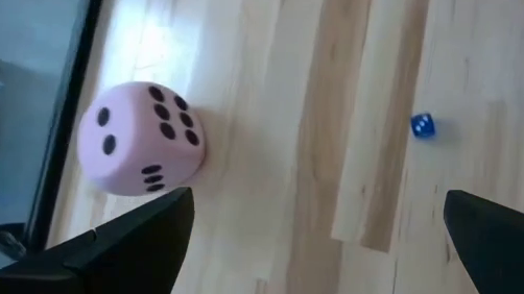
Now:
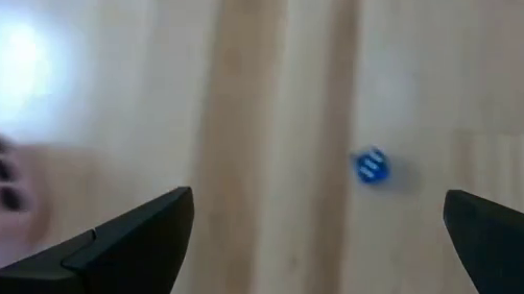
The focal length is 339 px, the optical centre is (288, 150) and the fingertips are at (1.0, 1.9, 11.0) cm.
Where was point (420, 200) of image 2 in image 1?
[458, 153]
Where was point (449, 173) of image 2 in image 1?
[482, 134]
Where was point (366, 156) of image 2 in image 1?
[421, 119]
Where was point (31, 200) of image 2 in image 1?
[200, 139]
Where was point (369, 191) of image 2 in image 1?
[421, 143]
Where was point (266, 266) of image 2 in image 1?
[345, 190]
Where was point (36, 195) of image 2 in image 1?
[202, 136]
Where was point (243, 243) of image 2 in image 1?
[331, 174]
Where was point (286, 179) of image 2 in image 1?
[363, 132]
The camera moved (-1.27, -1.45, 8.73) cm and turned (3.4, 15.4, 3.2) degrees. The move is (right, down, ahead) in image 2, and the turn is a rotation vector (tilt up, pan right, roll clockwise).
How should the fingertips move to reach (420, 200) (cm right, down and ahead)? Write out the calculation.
In image 1: (458, 153)
Lens distortion: small
With the camera's turn undone = (458, 153) rotated by (-3.4, -15.4, -3.2) degrees = (356, 166)
Parallax in x = 356 - 420 = -64 px
Pixels from centre = 356 - 288 = 68 px
Depth = (focal length * move right - pixels from centre * move ahead) / parallax = (339 * (-1.27) - 68 * 8.73) / (-64) = (-430.53 - 593.64) / (-64) = -1024.17 / (-64) = 16.0 cm
Right of the camera = (x - centre x) * depth / focal length = (420 - 288) * 16.0 / 339 = 6.2 cm
Down from the camera = (y - centre y) * depth / focal length = (200 - 150) * 16.0 / 339 = 2.4 cm
From the fingertips = (right, down, depth) - fingertips = (6.2, 2.4, 16.0) - (1.0, 1.9, 11.0) = (5.2, 0.5, 5.0) cm
Between the fingers? no
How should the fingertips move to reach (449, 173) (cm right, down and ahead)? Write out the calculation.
In image 1: (482, 134)
Lens distortion: small
With the camera's turn undone = (482, 134) rotated by (-3.4, -15.4, -3.2) degrees = (374, 148)
Parallax in x = 374 - 449 = -75 px
Pixels from centre = 374 - 288 = 86 px
Depth = (focal length * move right - pixels from centre * move ahead) / parallax = (339 * (-1.27) - 86 * 8.73) / (-75) = (-430.53 - 750.78) / (-75) = -1181.31 / (-75) = 15.8 cm
Right of the camera = (x - centre x) * depth / focal length = (449 - 288) * 15.8 / 339 = 7.5 cm
Down from the camera = (y - centre y) * depth / focal length = (173 - 150) * 15.8 / 339 = 1.1 cm
From the fingertips = (right, down, depth) - fingertips = (7.5, 1.1, 15.8) - (1.0, 1.9, 11.0) = (6.5, -0.8, 4.8) cm
Between the fingers? no
